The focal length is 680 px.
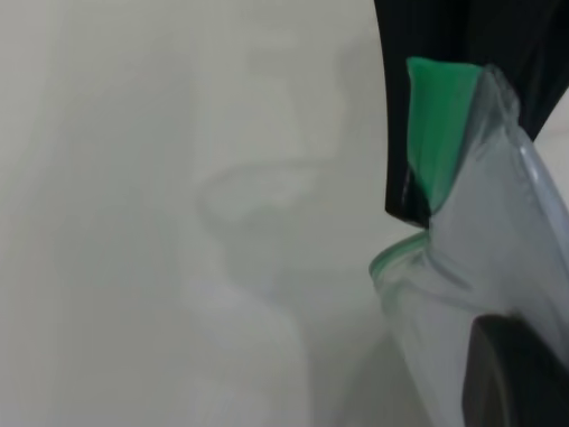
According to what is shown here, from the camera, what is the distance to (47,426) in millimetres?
320

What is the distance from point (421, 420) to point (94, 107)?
26.1cm

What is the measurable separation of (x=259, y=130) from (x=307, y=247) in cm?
8.0

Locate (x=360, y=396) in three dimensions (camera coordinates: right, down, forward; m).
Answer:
(0.035, 0.085, 0.323)

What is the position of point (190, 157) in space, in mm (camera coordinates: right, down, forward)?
(-54, -33, 396)

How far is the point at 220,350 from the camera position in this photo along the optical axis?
33.9 centimetres

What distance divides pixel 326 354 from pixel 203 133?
0.151 metres

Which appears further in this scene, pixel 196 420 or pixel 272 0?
pixel 272 0

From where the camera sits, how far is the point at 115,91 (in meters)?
0.423

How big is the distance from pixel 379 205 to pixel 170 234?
0.376ft

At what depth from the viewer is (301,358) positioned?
33.6 cm

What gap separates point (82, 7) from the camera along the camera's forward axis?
0.462 m

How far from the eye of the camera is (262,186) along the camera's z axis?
1.261 ft

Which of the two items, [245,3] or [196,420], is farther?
[245,3]

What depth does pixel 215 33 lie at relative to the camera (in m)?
0.440

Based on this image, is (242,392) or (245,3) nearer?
(242,392)

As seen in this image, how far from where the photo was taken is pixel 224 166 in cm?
39.2

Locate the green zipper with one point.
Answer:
(439, 130)

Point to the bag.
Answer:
(496,321)
